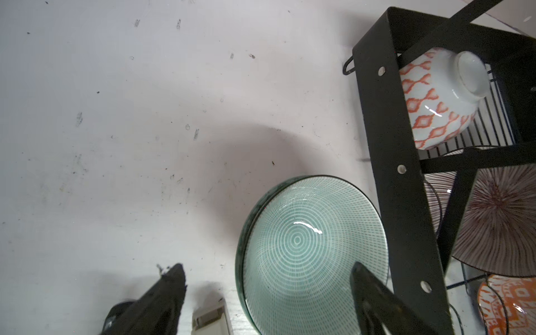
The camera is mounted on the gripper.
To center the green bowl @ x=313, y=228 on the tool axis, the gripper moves 4.5 centimeters to the right and 4.1 centimeters down.
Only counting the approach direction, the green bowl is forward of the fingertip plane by 6.9 centimeters.
